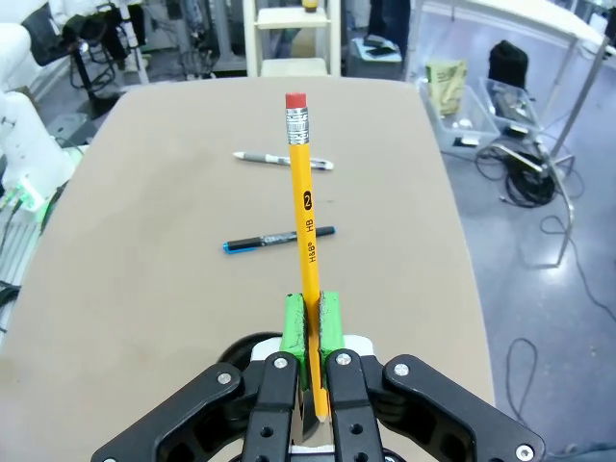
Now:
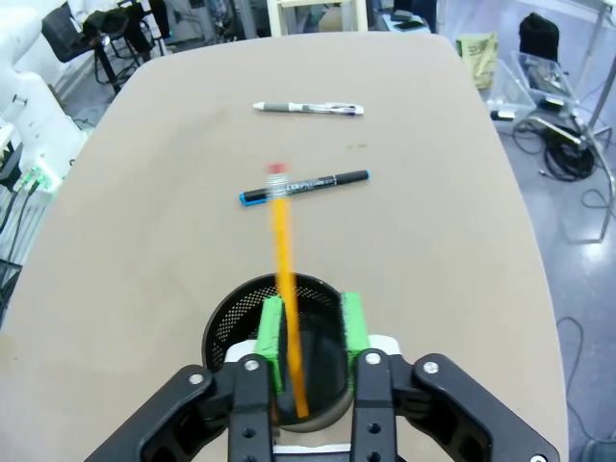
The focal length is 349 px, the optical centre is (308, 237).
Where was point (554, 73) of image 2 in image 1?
[521, 101]
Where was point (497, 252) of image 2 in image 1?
[441, 302]
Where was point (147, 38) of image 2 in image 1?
[123, 43]
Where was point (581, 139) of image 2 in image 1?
[543, 167]
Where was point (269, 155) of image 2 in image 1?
[248, 206]
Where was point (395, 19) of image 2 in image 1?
[367, 44]
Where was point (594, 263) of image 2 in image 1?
[550, 286]
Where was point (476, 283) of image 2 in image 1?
[422, 329]
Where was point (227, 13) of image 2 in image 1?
[203, 25]
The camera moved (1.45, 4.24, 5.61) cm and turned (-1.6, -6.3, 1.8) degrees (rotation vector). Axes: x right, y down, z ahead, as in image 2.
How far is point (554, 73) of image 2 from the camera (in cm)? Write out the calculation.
Match in image 1: (521, 101)
Lens distortion: too large to triangulate
Estimated depth ≈ 171.1 cm
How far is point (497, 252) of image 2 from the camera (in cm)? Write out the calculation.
Match in image 1: (441, 302)
Lens distortion: too large to triangulate
Estimated depth ≈ 28.5 cm
